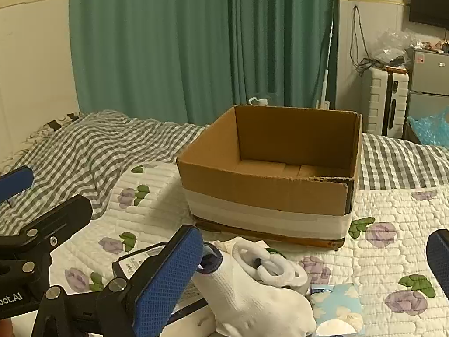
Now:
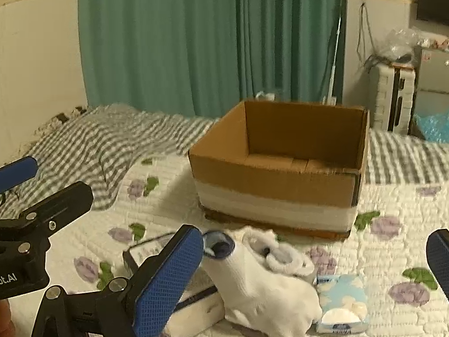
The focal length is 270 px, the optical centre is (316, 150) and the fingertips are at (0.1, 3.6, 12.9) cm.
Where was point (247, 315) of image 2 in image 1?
[238, 329]
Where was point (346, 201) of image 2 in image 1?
[339, 209]
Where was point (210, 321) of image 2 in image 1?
[202, 334]
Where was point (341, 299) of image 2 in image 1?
[336, 310]
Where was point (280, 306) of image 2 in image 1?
[272, 320]
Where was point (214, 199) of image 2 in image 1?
[204, 208]
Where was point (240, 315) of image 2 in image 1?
[231, 328]
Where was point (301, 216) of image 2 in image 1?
[294, 224]
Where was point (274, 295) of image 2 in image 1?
[264, 308]
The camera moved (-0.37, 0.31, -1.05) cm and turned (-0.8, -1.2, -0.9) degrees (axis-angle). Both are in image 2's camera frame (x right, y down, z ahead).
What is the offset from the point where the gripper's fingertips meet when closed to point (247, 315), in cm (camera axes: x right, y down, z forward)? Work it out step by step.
Same point in image 1: (238, 329)
Lens distortion: too large to triangulate
Depth ≈ 20.1 cm
Right of the camera ≈ -6.1 cm
Down from the camera ≈ 14.6 cm
Offset = (right, down, depth) - fingertips = (-6.1, 14.6, 20.1) - (0.1, 3.6, 12.9) = (-6.2, 11.0, 7.2) cm
Is that point where the fingertips would close? no
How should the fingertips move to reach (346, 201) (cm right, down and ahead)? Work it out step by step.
Same point in image 1: (339, 209)
Lens distortion: small
Without the rotation = (339, 209) rotated by (0.8, 1.2, 0.9) degrees = (344, 206)
Shift in y = 206 - 201 = 5 px, too small to triangulate
Depth ≈ 29.8 cm
Right of the camera = (x - centre x) * depth / focal length = (346 - 316) * 29.8 / 270 = 3.3 cm
Down from the camera = (y - centre y) * depth / focal length = (201 - 150) * 29.8 / 270 = 5.6 cm
Offset = (right, down, depth) - fingertips = (3.3, 5.6, 29.8) - (0.1, 3.6, 12.9) = (3.2, 2.0, 16.9) cm
Is that point where the fingertips would close? no
